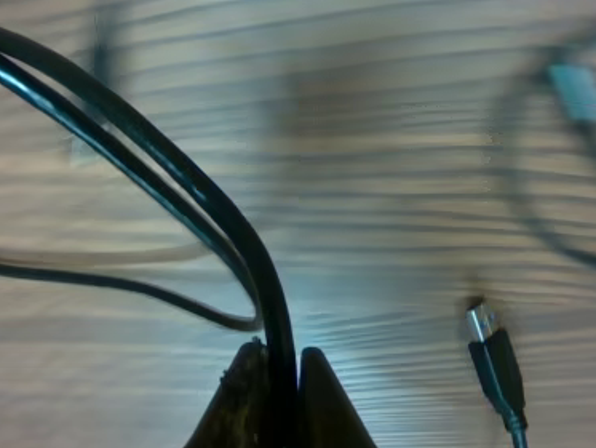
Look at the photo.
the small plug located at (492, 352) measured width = 1.6 cm
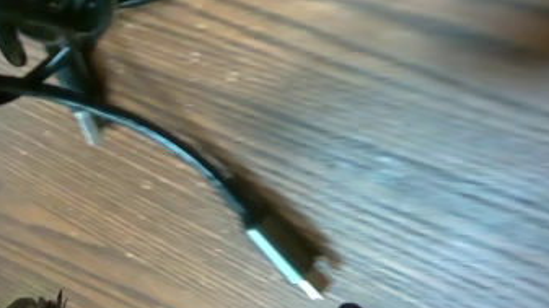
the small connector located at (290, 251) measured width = 1.2 cm
